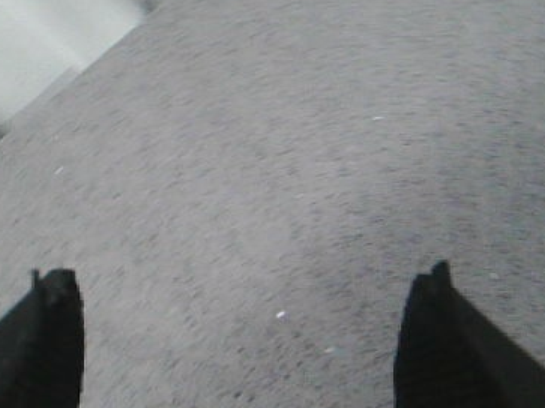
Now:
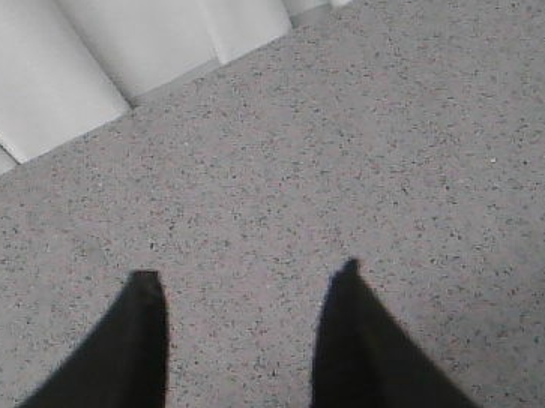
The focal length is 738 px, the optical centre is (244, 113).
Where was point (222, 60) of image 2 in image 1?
[79, 68]
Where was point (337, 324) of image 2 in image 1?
on the gripper
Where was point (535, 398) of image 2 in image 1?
hidden
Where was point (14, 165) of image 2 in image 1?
out of view
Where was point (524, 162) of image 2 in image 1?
[405, 108]
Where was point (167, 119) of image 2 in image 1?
[34, 146]
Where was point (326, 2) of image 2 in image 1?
out of view
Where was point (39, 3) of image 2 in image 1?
out of view
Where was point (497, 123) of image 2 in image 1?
[371, 72]
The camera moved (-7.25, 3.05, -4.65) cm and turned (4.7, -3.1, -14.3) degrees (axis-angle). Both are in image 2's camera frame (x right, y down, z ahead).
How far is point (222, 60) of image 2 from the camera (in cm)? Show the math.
In image 1: (79, 68)
Lens distortion: small
Without the rotation = (79, 68) rotated by (-4.7, 3.1, 14.3) degrees = (129, 94)
Shift in x = 129 − 222 = -93 px
Pixels from centre = 129 − 244 = -115 px
Depth = (focal length × move right − pixels from centre × move ahead) ÷ shift = (738 × (-7.25) − (-115) × (-4.65)) ÷ (-93) = (-5350.5 − 534.75) ÷ (-93) = -5885.25 ÷ (-93) = 63.3 cm
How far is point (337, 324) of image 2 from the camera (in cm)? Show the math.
In image 1: it moves with the camera, so can't triangulate
Depth ≈ 9.9 cm
